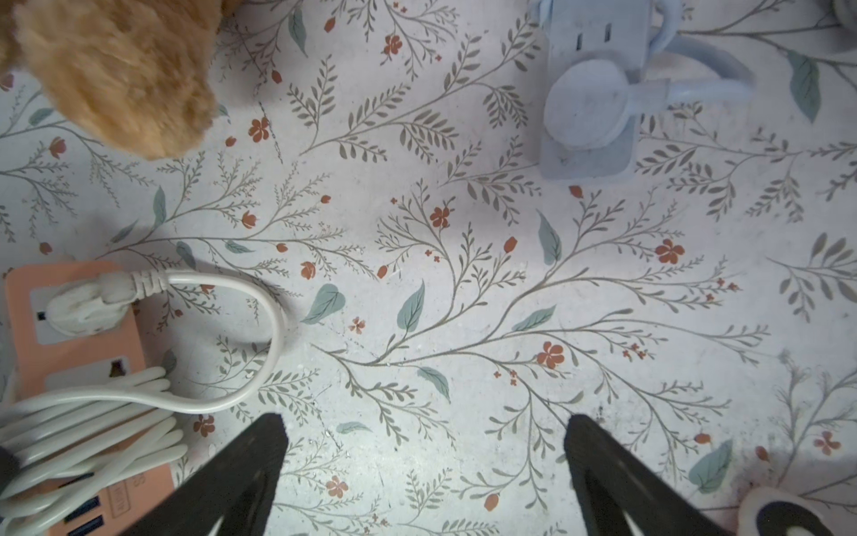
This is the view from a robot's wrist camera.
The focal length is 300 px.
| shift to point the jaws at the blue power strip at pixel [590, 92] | Right by 7.3 centimeters and up by 9.1 centimeters |
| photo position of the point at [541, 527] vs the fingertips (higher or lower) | Lower |
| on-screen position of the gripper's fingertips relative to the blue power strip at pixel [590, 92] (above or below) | Below |
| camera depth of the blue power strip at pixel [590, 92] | 13.5 centimeters |
